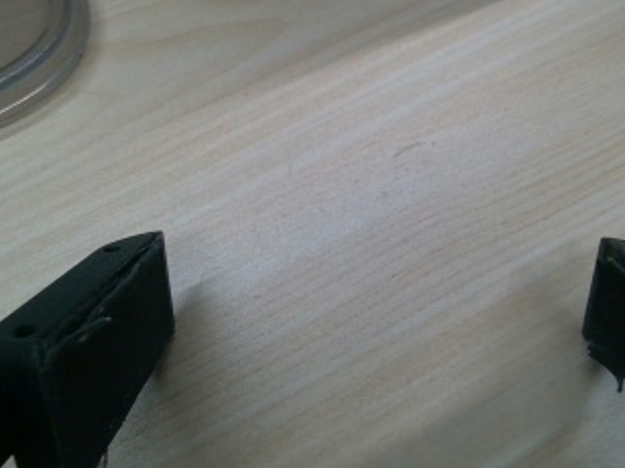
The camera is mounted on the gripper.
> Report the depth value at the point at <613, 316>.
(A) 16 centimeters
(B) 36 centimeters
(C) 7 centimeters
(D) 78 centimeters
(C) 7 centimeters
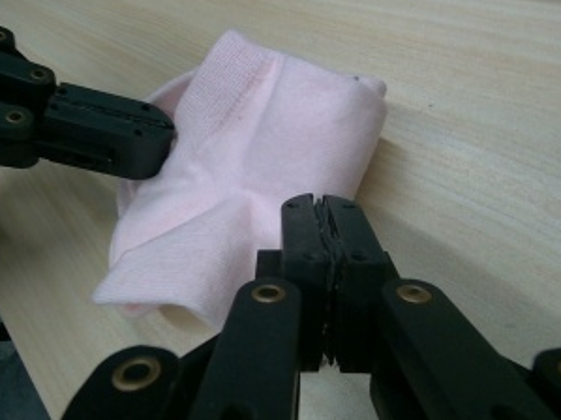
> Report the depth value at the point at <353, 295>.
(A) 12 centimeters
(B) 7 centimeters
(B) 7 centimeters
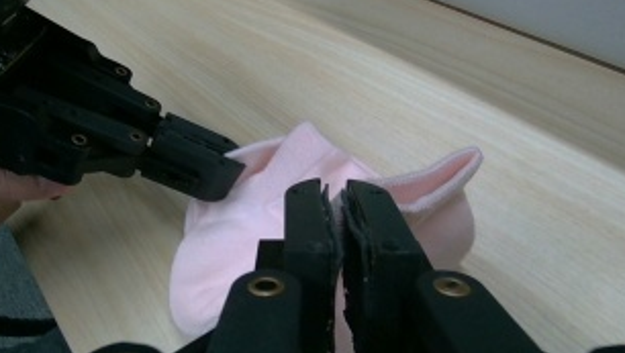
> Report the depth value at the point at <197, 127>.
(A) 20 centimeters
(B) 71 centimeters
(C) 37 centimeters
(A) 20 centimeters
